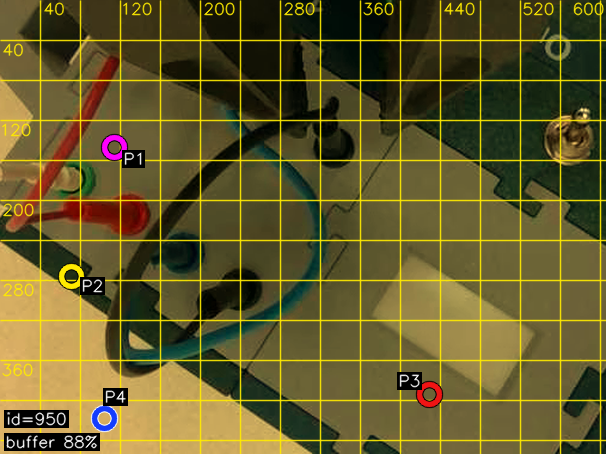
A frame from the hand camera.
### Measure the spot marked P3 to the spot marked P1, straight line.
135 mm

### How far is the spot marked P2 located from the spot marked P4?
119 mm

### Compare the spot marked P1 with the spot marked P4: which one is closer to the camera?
the spot marked P1

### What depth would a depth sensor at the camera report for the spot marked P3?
164 mm

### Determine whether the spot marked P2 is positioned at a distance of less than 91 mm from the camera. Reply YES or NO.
NO

